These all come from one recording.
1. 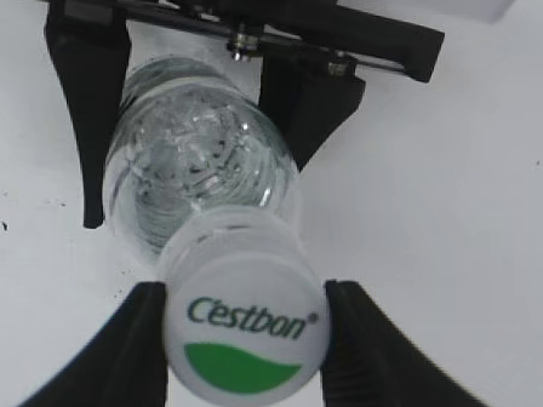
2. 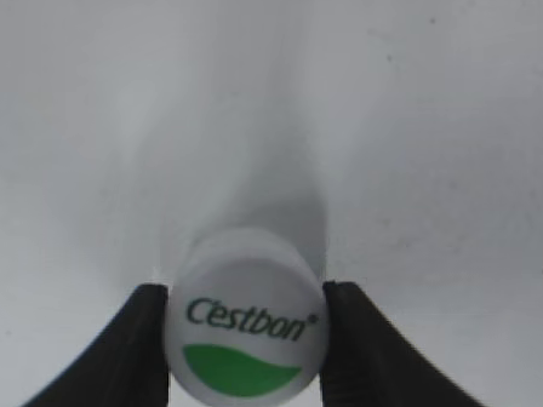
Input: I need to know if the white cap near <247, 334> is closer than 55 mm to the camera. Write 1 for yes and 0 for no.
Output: 0
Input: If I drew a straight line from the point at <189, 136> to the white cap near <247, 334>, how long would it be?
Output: 38 mm
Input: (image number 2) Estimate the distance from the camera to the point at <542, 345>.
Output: 127 mm
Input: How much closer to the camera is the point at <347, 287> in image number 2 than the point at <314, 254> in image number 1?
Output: 197 mm
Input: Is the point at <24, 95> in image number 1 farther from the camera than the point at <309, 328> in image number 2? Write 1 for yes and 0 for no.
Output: 1
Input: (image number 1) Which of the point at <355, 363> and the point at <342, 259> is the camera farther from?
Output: the point at <342, 259>
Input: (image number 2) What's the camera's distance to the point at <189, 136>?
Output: 111 mm
